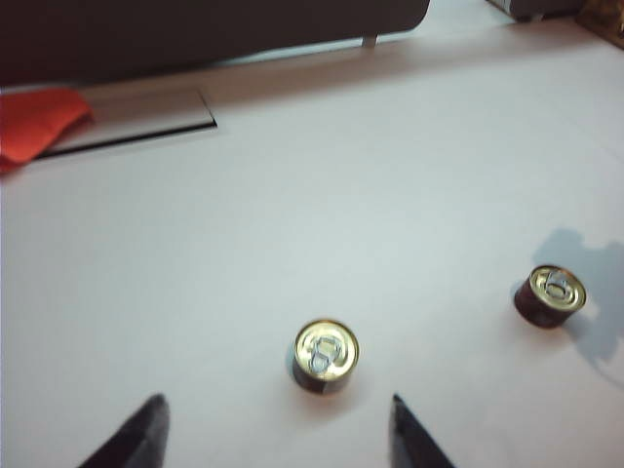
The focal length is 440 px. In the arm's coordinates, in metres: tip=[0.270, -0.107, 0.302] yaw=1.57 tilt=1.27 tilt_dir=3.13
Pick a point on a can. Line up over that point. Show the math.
Can: at (551, 294)
Spot straight below the gripper: below the image
Offset right in the image ≈ 0.242 m
Offset up in the image ≈ 0.218 m
Image right, in the arm's axes = (cos(yaw), sin(yaw)) = (cos(1.57), sin(1.57)) = (0.001, 1.000)
Image up, in the arm's axes = (-sin(yaw), cos(yaw)) = (-1.000, 0.001)
Move = offset right × image right + offset up × image up = 0.242 × (0.001, 1.000) + 0.218 × (-1.000, 0.001) = (-0.218, 0.242) m
Goal = tip + move = (0.270, -0.107) + (-0.218, 0.242) = (0.052, 0.135) m
Distance to move = √((-0.218)² + 0.242²) = 0.326 m
Lined up before moving (within 0.02 m)? 0.326 ≥ 0.02, so no
